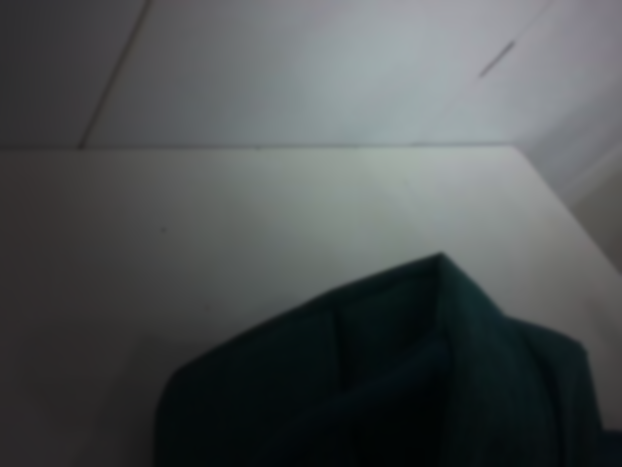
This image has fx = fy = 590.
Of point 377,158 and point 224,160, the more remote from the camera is point 377,158.
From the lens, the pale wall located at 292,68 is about 42 cm away.
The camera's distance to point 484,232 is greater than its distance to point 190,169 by 20 cm.
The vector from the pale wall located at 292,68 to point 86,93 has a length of 14 cm.
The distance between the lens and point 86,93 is 34 cm.
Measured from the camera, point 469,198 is 65 cm away.
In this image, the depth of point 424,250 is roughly 54 cm.
